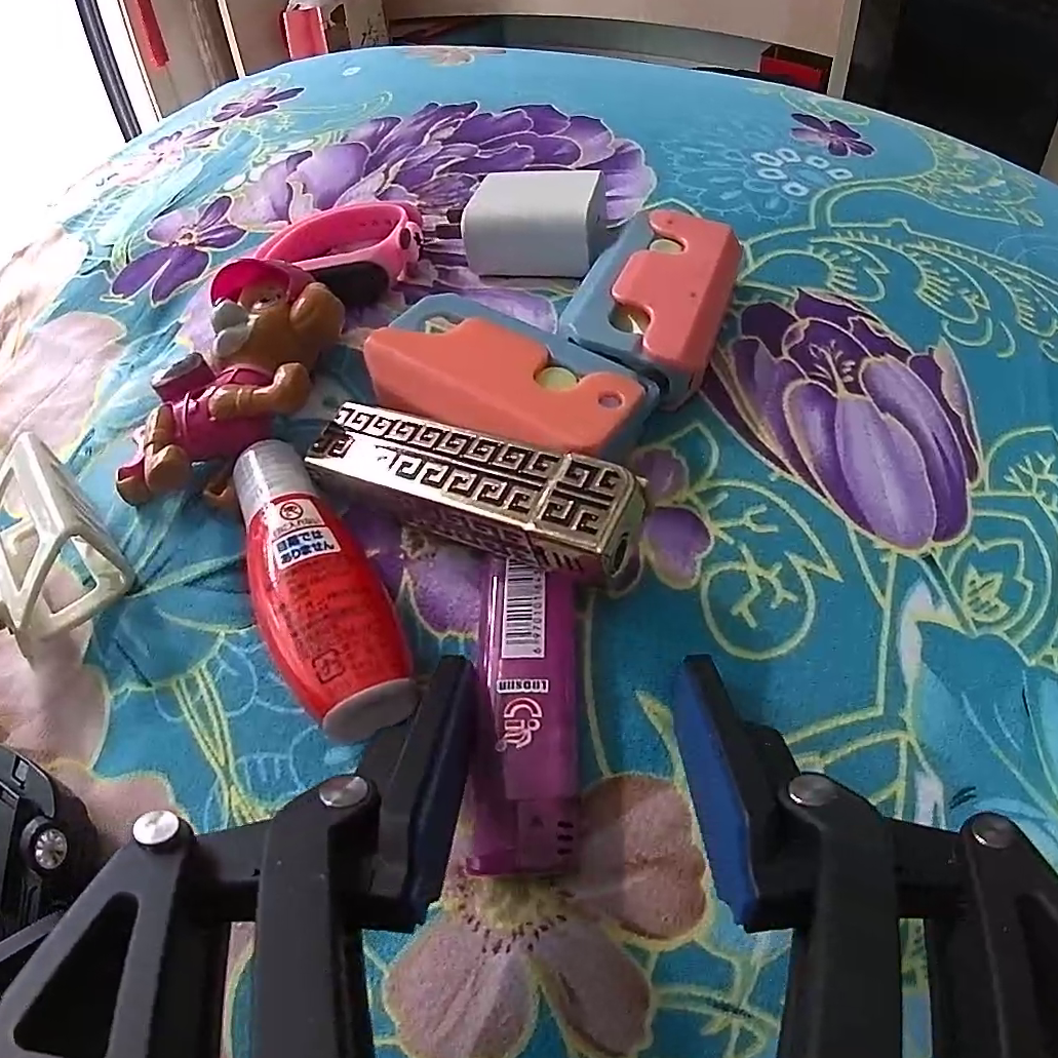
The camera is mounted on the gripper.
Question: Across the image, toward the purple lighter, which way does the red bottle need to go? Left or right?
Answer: Right

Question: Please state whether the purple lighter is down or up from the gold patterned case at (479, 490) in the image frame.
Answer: Down

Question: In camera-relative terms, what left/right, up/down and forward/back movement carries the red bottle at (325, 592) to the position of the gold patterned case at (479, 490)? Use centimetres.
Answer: 3.0 cm to the right, 2.0 cm up, 0.7 cm forward

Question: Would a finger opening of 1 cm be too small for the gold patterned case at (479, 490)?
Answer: Yes

